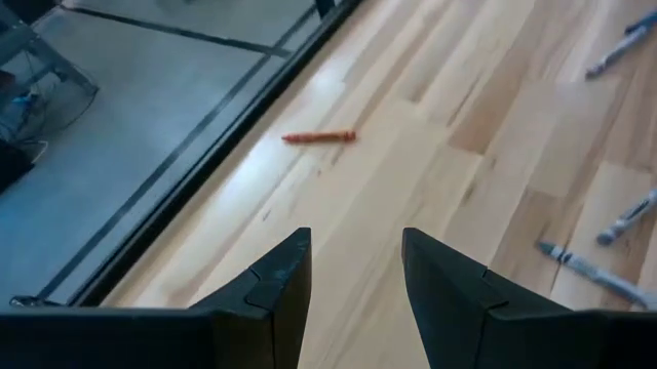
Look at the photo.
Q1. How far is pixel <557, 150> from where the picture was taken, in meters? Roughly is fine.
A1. 0.30 m or so.

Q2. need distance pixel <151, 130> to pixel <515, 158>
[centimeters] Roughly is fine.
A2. About 223 cm.

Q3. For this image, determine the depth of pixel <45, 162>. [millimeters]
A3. The depth is 2232 mm.

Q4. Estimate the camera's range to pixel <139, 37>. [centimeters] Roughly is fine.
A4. Estimated at 292 cm.

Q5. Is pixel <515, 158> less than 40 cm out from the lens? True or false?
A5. true

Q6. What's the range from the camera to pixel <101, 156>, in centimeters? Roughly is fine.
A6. I'd say 209 cm.

